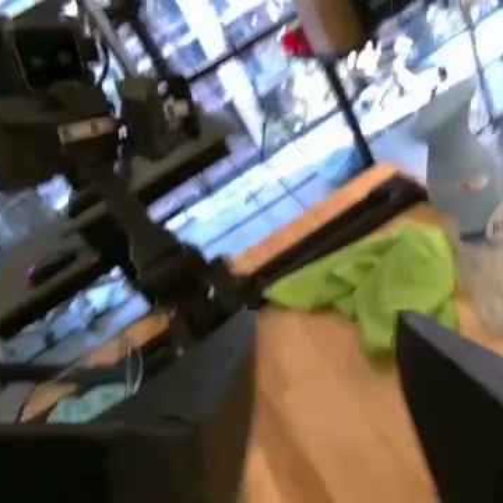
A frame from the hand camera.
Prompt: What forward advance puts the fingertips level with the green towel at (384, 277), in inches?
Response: 15.8in

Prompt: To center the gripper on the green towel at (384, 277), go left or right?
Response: right

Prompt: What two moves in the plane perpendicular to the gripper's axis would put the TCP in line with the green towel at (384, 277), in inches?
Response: right: 4.0in, then down: 6.4in

